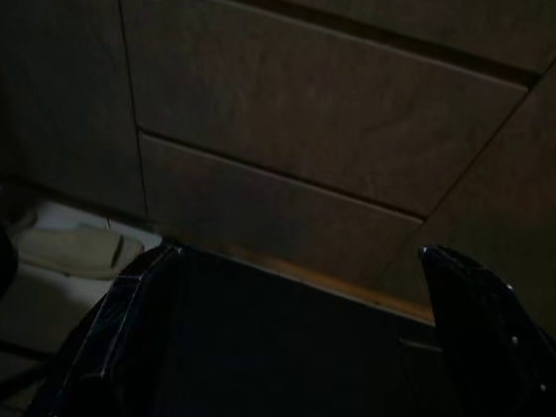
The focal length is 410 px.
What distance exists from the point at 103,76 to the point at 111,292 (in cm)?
56.7

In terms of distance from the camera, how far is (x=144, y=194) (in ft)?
2.473

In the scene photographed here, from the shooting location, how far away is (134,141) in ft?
2.123

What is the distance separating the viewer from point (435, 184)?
560 millimetres

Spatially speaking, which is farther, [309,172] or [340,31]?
[309,172]

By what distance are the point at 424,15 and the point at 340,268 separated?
476 mm

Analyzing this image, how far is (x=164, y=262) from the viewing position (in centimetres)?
9.2

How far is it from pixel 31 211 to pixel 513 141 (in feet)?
2.909

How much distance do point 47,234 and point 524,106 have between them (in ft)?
2.768

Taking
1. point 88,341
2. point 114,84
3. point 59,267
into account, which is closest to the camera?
point 88,341

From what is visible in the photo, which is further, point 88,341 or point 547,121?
point 547,121

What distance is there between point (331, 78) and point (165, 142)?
0.285 meters

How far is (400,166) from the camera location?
21.78 inches

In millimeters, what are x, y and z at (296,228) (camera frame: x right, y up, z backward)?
(33, -34, -708)

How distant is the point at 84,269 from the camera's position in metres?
0.791

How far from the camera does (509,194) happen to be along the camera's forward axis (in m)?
0.543

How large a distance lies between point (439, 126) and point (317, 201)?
21.8cm

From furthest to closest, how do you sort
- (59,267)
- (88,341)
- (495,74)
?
(59,267) → (495,74) → (88,341)

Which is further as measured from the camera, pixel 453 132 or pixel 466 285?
pixel 453 132

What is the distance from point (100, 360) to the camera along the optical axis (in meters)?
0.065

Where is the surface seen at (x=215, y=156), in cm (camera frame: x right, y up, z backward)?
(-9.6, 8.0, -62.4)

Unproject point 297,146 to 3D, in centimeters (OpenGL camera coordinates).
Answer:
(2.8, 8.8, -57.0)

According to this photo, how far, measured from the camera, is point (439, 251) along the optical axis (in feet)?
0.337
